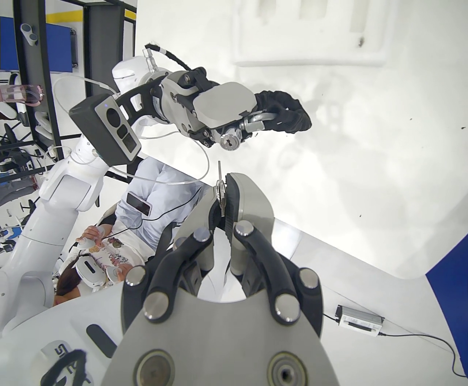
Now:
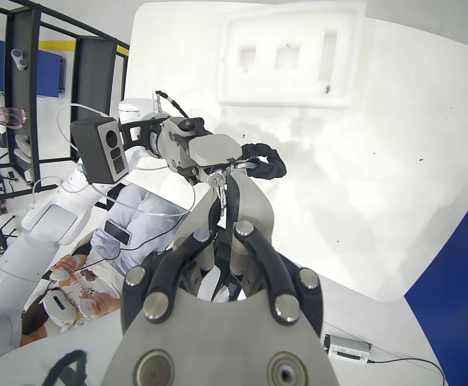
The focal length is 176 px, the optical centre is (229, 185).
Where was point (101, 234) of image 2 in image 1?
[124, 205]
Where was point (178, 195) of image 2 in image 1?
[192, 166]
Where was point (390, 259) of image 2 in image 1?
[416, 235]
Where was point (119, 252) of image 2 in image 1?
[141, 222]
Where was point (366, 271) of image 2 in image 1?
[389, 247]
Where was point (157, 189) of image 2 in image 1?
[171, 161]
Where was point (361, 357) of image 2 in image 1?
[372, 329]
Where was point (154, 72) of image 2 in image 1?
[163, 34]
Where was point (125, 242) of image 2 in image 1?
[147, 213]
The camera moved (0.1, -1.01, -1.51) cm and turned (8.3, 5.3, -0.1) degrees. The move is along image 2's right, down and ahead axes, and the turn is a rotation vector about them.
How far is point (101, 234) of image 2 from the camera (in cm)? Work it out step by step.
Same point in image 1: (124, 205)
Lens distortion: small
With the camera's turn undone = (124, 205) rotated by (-8.3, -5.3, 0.1) degrees = (97, 233)
Parallax in x = 97 - 101 = -4 px, too small to triangulate
Estimated depth ≈ 84.8 cm
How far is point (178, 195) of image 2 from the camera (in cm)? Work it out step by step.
Same point in image 1: (192, 166)
Lens distortion: small
With the camera's turn undone = (192, 166) rotated by (-8.3, -5.3, 0.1) degrees = (175, 191)
Parallax in y = 191 - 195 = -4 px, too small to triangulate
Estimated depth ≈ 60.8 cm
